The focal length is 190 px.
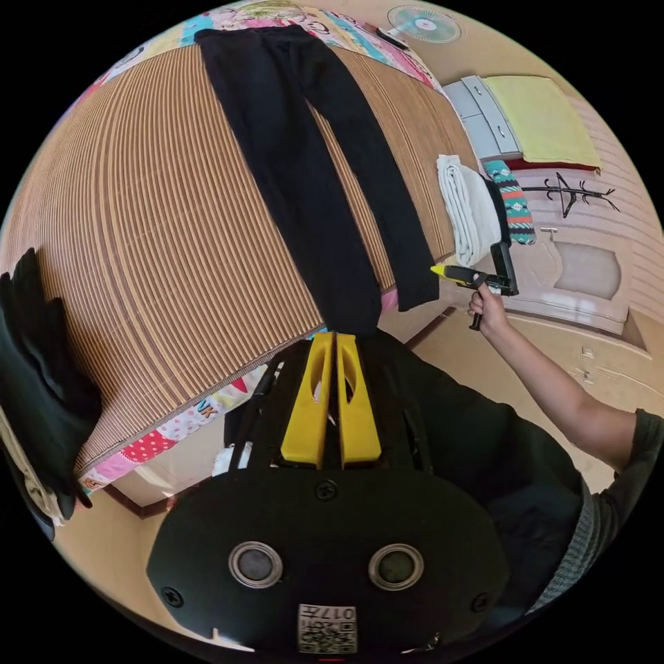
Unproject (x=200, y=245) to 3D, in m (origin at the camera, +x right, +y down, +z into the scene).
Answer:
(-0.174, -0.123, 0.201)

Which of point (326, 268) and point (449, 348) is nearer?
point (326, 268)

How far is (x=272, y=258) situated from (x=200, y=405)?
241 mm

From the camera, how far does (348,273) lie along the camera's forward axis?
0.318 metres

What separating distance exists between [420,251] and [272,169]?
345 mm

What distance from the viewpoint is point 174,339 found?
0.671 ft

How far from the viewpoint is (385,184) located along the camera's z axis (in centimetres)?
32.5

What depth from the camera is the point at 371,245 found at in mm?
337

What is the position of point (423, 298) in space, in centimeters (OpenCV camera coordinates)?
(22.0, -10.1, 44.6)

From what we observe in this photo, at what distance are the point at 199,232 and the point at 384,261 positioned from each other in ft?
1.045

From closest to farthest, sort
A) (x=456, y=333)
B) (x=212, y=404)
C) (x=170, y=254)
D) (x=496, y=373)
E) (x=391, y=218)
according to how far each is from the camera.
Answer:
(x=170, y=254) → (x=212, y=404) → (x=391, y=218) → (x=496, y=373) → (x=456, y=333)

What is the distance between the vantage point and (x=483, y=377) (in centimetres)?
106.3

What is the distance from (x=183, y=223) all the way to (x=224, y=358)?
7.66 inches

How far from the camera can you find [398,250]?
0.367 meters

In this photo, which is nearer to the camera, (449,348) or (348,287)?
(348,287)

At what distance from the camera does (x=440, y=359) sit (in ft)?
4.425

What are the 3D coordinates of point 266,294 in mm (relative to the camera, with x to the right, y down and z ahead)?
(-96, -64, 260)

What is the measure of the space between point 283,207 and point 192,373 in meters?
0.269

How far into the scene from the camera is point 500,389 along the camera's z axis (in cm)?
94.4

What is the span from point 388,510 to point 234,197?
0.333 meters

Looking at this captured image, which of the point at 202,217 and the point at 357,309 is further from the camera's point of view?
the point at 357,309

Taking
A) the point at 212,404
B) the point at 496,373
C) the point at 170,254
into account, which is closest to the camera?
the point at 170,254

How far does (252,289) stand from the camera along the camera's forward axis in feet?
0.816
